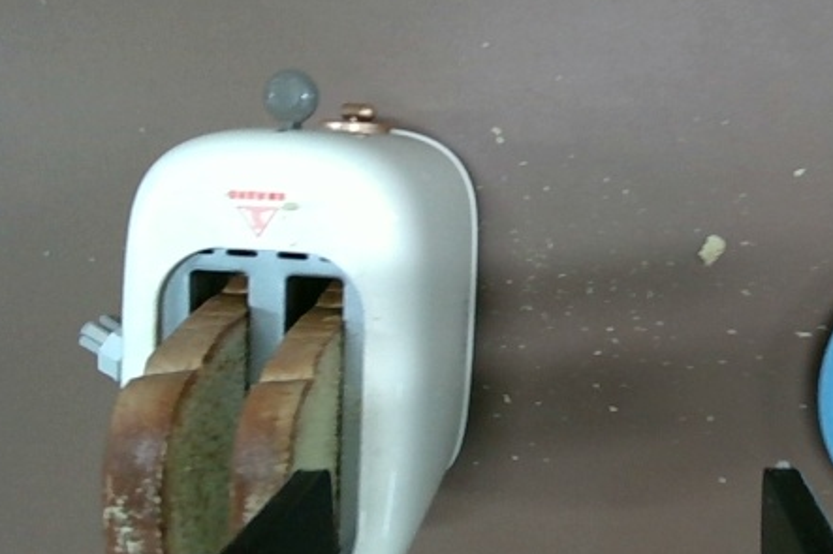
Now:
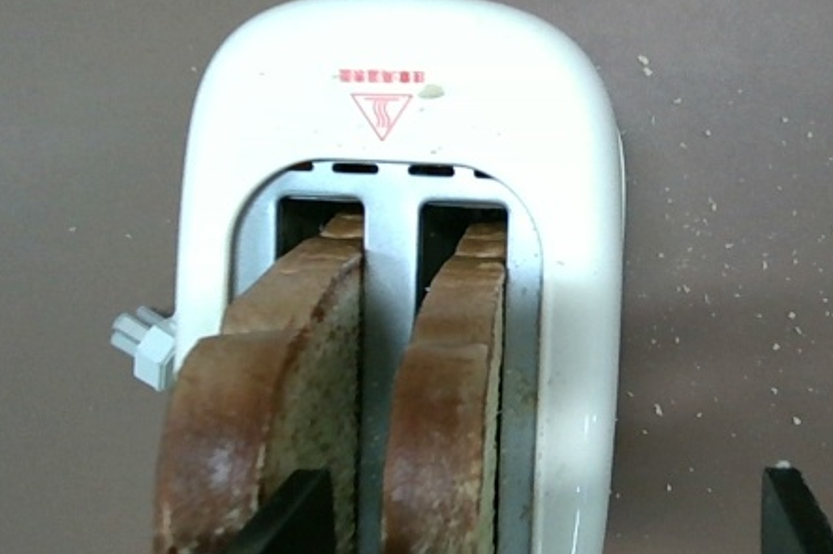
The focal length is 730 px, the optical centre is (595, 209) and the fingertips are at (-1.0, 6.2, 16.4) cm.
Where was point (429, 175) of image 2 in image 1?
[291, 258]
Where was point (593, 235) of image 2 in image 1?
[399, 300]
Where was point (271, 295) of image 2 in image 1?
[178, 346]
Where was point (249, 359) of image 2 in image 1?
[158, 392]
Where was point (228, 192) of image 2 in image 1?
[156, 268]
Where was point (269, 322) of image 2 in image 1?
[175, 365]
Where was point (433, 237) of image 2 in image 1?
[297, 296]
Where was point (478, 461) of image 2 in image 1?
[288, 452]
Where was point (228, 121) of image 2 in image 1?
[155, 222]
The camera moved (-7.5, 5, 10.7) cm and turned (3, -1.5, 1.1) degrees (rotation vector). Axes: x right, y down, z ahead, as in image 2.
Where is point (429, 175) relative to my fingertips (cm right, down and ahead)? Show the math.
Match in image 1: (291, 258)
Lens distortion: small
Without the rotation = (291, 258) rotated by (-3, 1.5, -1.1) degrees = (313, 301)
Shift in y = 301 − 175 = 126 px
Pixels from centre = 301 − 209 = 92 px
Depth = (focal length × move down − pixels from centre × move ahead) / shift = (730 × 5 − 92 × 10.7) / 126 = (3650 − 984.4) / 126 = 2665.6 / 126 = 21.2 cm
Right of the camera = (x − centre x) × depth / focal length = (429 − 595) × 21.2 / 730 = -4.8 cm
Down from the camera = (y − centre y) × depth / focal length = (175 − 209) × 21.2 / 730 = -1.0 cm
From the fingertips = (right, down, depth) − fingertips = (-4.8, -1.0, 21.2) − (-1.0, 6.2, 16.4) = (-3.8, -7.2, 4.8) cm
Would closing now pinch that exact spot? no
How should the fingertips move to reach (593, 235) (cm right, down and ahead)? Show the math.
Match in image 1: (399, 300)
Lens distortion: small
Without the rotation = (399, 300) rotated by (-3, 1.5, -1.1) degrees = (420, 342)
Shift in x = 420 − 593 = -173 px
Pixels from centre = 420 − 595 = -175 px
Depth = (focal length × move right − pixels from centre × move ahead) / shift = (730 × (-7.5) − (-175) × 10.7) / (-173) = (-5475 − (-1872.5)) / (-173) = -3602.5 / (-173) = 20.8 cm
Right of the camera = (x − centre x) × depth / focal length = (593 − 595) × 20.8 / 730 = -0.1 cm
Down from the camera = (y − centre y) × depth / focal length = (235 − 209) × 20.8 / 730 = 0.7 cm
From the fingertips = (right, down, depth) − fingertips = (-0.1, 0.7, 20.8) − (-1.0, 6.2, 16.4) = (0.9, -5.5, 4.4) cm
Would closing now pinch that exact spot? no
